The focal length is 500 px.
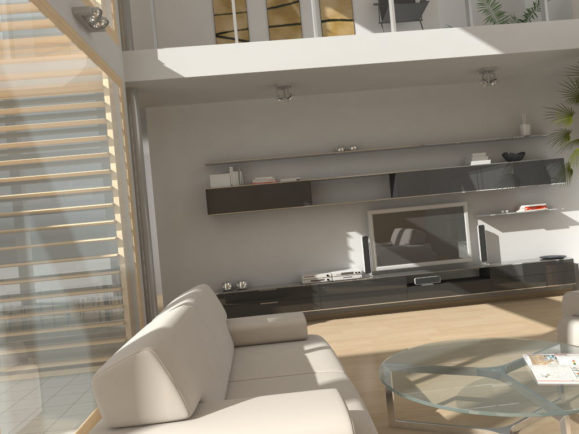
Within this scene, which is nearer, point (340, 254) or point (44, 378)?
point (44, 378)

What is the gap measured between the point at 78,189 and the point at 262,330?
1540mm

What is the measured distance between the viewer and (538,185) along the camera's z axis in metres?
5.92

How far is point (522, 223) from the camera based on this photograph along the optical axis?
20.4ft

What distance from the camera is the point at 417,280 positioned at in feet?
19.2

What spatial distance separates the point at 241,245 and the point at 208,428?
4381 mm

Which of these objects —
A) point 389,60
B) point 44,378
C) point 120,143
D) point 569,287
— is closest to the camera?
point 44,378

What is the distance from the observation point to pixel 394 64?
5122mm

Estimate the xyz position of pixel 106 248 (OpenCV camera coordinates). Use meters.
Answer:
(-1.39, 0.24, 3.81)

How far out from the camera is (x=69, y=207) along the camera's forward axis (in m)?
3.15

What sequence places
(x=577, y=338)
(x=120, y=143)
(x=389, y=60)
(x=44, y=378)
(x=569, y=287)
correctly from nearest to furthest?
(x=44, y=378) → (x=577, y=338) → (x=120, y=143) → (x=389, y=60) → (x=569, y=287)

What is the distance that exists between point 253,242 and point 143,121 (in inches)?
89.7

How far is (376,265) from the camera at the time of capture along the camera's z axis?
19.7ft

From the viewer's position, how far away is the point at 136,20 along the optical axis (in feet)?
19.6

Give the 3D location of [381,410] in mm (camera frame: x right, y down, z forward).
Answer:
(571, 1196, 3095)

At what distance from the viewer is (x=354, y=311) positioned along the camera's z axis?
607 centimetres

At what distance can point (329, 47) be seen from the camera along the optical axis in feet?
16.4

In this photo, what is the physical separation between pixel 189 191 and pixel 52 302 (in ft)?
10.8

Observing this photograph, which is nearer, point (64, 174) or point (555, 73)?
point (64, 174)

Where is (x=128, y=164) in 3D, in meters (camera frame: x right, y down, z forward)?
(-1.51, -0.49, 4.70)

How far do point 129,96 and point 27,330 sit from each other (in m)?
3.15

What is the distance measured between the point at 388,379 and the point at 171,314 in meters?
1.14

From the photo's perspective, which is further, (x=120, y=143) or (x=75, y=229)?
(x=120, y=143)
